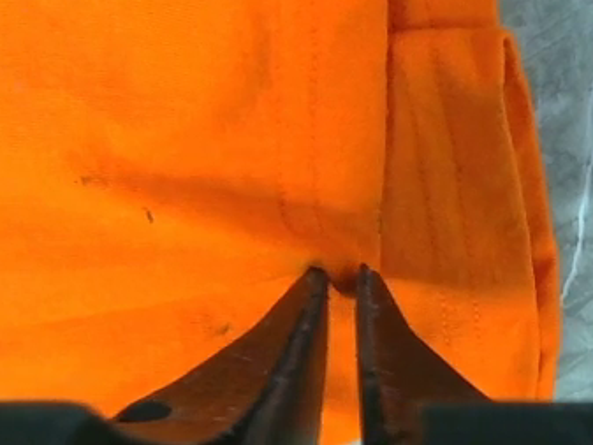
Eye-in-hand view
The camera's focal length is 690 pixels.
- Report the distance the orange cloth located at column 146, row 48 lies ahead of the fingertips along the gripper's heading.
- 2.2 centimeters
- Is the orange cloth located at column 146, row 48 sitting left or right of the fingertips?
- left
